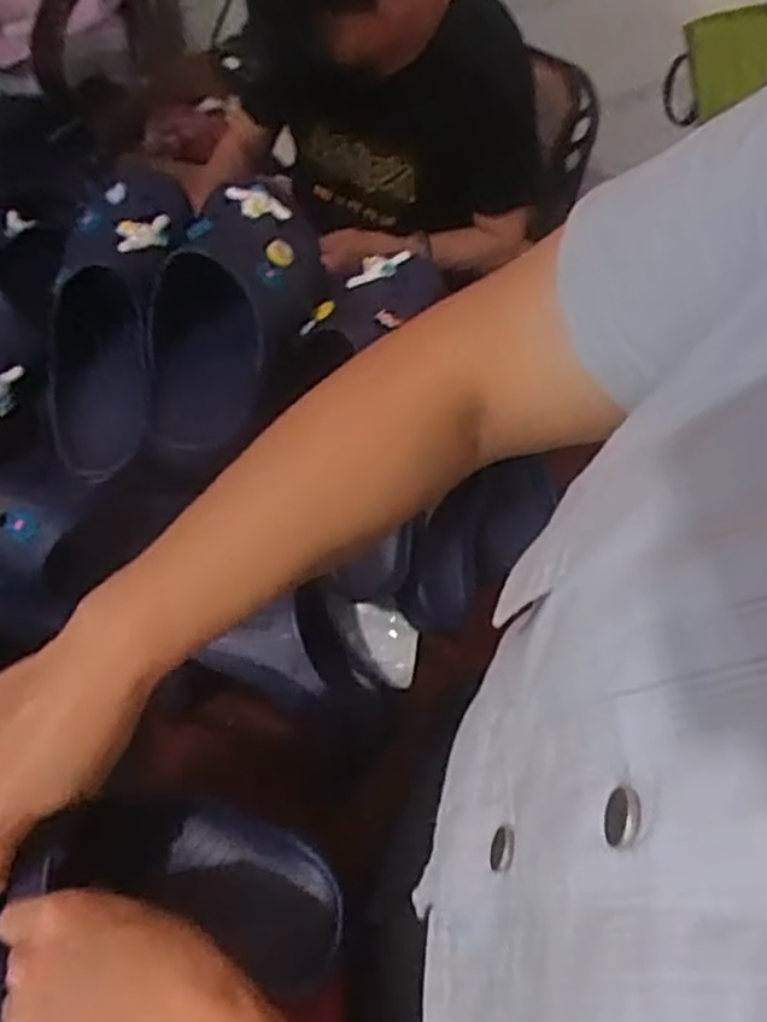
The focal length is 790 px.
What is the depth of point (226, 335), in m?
0.654
